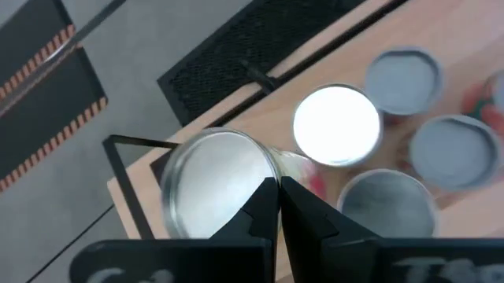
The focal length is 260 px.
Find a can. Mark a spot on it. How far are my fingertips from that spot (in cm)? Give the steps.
Where the fingertips would meet: at (278, 188), depth ~ 11.0 cm
Can: at (336, 119), depth ~ 20.5 cm
Ahead = object depth - fingertip depth = 20.5 - 11.0 = 9.5 cm
Right of the fingertips ~ 5.6 cm
Down from the fingertips ~ -3.9 cm
Straight-line distance = sqrt(ahead**2 + right**2 + down**2) = sqrt(9.5**2 + 5.6**2 + (-3.9)**2) = 11.7 cm
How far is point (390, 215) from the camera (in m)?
0.188
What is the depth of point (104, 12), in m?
1.628
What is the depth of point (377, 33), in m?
0.295
